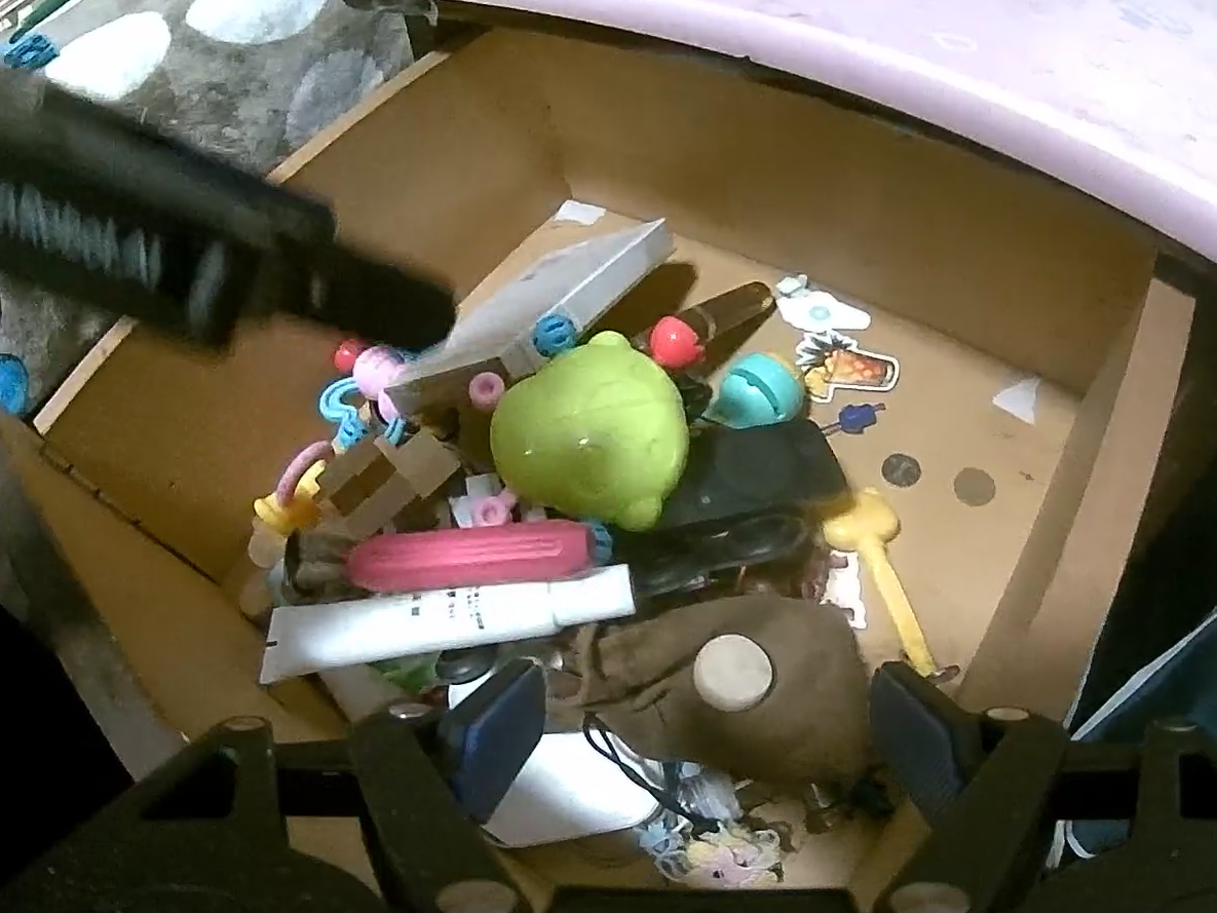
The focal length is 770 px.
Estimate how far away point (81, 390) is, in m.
0.244
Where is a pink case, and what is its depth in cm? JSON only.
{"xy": [555, 548], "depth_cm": 23.1}
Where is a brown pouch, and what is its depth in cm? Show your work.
Location: (800, 734)
Endpoints: (709, 765), (737, 597)
Apparent size = sqrt((737 - 709)^2 + (765 - 597)^2) = 170 px
True size ≈ 6.0 cm
Depth = focal length * true size / apparent size = 770 * 6.0 / 170 = 27.2 cm
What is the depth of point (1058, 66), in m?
0.208
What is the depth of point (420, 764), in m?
0.077
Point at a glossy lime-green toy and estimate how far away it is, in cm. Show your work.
Location: (588, 438)
Endpoints: (506, 393), (685, 456)
Apparent size = sqrt((685 - 506)^2 + (456 - 393)^2) = 190 px
True size ≈ 6.5 cm
Depth = focal length * true size / apparent size = 770 * 6.5 / 190 = 26.3 cm
